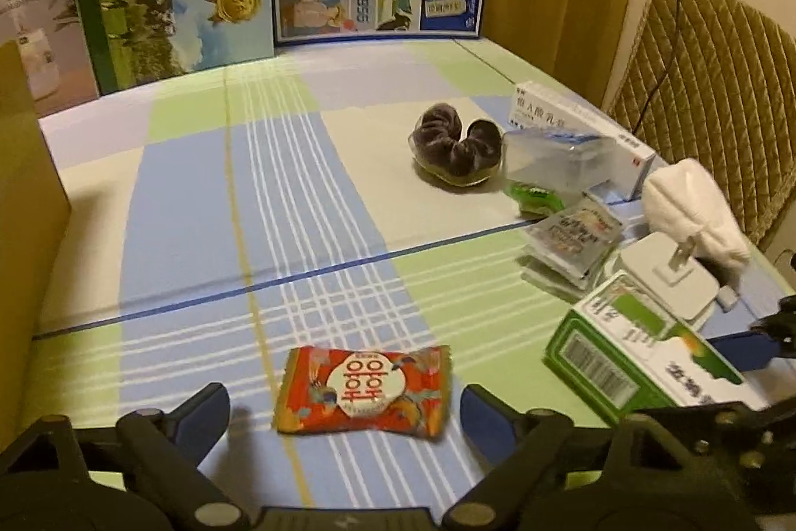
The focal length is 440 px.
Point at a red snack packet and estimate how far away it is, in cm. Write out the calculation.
Position in the image: (332, 389)
Endpoints: (280, 391), (449, 391)
Size in pixels = 449 - 280 = 169 px
Actual size ~ 6.7 cm
Depth = focal length * actual size / size in pixels = 440 * 6.7 / 169 = 17.4 cm
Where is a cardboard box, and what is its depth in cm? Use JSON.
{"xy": [627, 357], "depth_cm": 14.4}
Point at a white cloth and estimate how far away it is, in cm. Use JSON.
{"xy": [683, 202], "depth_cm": 21.2}
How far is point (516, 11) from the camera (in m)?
0.647
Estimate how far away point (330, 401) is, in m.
0.161
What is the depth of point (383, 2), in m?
0.466
